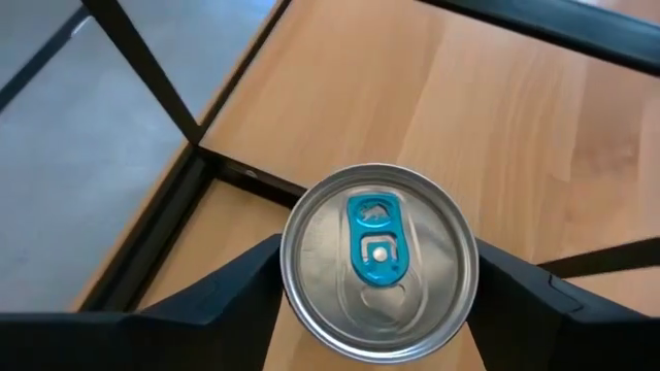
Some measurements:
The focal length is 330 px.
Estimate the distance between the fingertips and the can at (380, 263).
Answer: approx. 2.4 cm
